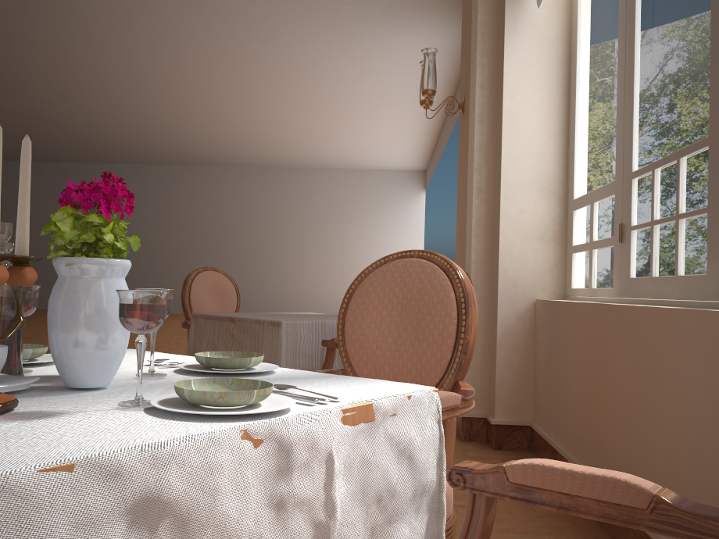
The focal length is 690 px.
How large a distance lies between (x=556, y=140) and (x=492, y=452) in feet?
5.50

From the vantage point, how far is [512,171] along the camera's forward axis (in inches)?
145

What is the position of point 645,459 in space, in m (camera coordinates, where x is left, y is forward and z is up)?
(-0.87, 2.11, -0.58)

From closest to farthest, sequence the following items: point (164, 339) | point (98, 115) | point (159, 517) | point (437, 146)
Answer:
point (159, 517) → point (164, 339) → point (98, 115) → point (437, 146)

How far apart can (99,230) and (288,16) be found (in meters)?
7.73

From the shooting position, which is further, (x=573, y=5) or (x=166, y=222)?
(x=166, y=222)

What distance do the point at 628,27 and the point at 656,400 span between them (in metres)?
1.57

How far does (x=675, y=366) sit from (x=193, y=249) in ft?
57.1

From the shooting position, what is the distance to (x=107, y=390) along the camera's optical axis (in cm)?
93

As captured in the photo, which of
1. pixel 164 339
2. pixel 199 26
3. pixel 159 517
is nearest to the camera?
pixel 159 517

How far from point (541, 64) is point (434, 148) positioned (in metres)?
11.8

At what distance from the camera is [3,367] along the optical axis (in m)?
0.95

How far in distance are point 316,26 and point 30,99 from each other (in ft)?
21.4

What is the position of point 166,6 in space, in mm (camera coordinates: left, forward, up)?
(2224, 7938, 3024)

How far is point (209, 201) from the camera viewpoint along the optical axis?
1849cm

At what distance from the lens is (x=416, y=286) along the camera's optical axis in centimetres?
170

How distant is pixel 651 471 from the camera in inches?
81.1

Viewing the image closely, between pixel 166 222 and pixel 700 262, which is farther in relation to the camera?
pixel 166 222

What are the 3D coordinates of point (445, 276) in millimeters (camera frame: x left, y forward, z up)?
(-208, 1672, -16)

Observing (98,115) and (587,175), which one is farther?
(98,115)

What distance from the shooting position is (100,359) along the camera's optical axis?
0.91 meters

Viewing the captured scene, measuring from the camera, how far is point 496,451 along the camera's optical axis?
3.62 meters

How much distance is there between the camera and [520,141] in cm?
370
